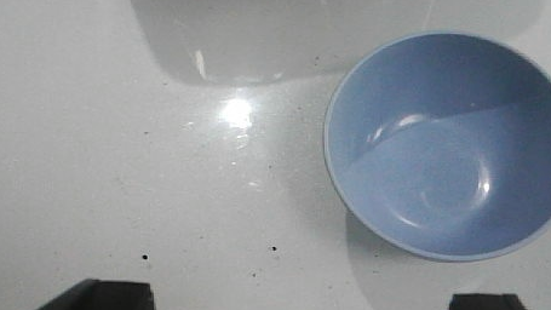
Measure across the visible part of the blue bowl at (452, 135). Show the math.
Physical size ≈ 12.8 cm
Edge pixels: (391, 241), (509, 49)
Size in the image = √((509 - 391)² + (241 - 49)²) = 225 px
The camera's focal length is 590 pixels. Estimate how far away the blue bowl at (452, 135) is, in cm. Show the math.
Depth = focal length × physical size / size in the image = 590 × 12.8 / 225 = 33.6 cm
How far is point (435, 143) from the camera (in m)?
0.370
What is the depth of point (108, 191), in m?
0.375
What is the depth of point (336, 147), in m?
0.329
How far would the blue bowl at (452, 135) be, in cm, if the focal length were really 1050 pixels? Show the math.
Depth = focal length × physical size / size in the image = 1050 × 12.8 / 225 = 59.7 cm
